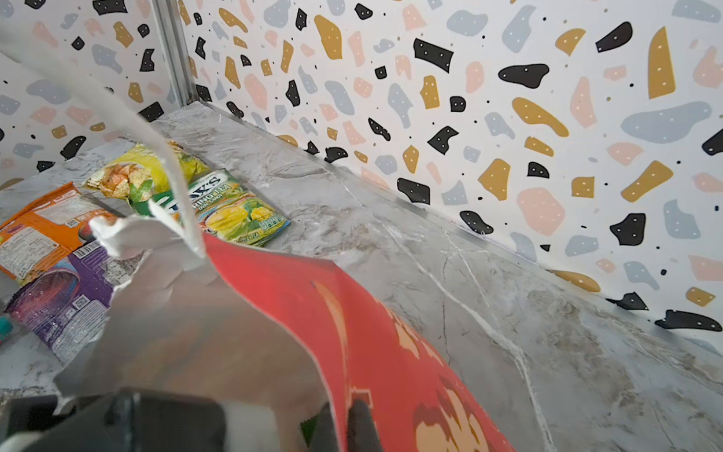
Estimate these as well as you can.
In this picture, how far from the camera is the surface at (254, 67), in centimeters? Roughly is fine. Maybe 65 cm.
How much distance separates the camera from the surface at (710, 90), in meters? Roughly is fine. Roughly 0.34 m.
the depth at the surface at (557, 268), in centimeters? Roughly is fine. Estimated at 52 cm.
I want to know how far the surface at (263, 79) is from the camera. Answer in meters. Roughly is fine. The surface at (263, 79) sits about 0.65 m away.
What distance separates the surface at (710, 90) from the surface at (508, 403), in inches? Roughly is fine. Just about 12 in.
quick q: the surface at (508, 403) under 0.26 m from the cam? Nope
